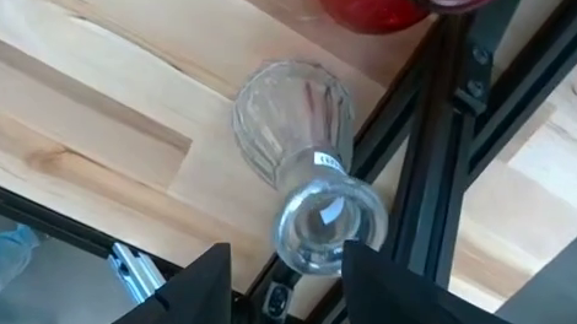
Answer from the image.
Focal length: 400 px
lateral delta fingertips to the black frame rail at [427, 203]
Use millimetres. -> 62 mm to the right
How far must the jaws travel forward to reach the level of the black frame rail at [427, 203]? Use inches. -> 2.2 in
